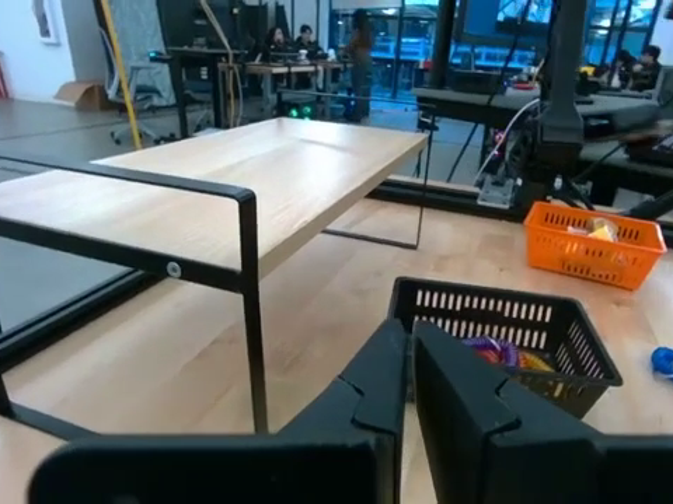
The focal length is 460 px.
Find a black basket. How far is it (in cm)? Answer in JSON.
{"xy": [539, 321], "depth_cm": 39.3}
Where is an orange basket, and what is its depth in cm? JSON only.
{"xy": [614, 263], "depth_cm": 52.5}
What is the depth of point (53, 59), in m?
4.234
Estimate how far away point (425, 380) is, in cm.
9.0
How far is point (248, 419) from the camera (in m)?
0.319
